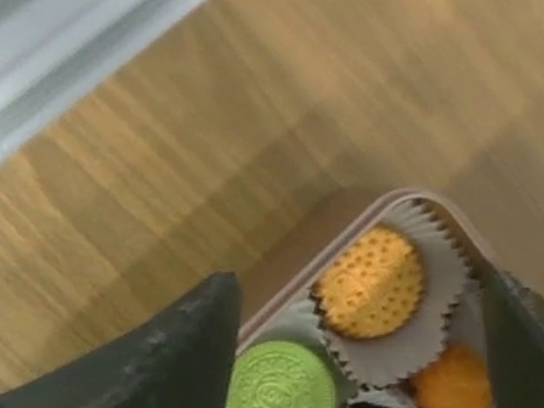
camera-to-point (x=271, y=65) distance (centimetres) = 28.5
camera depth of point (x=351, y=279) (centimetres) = 28.6
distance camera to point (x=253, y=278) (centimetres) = 27.0
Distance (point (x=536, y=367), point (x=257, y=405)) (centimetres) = 18.6
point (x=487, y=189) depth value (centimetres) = 31.5
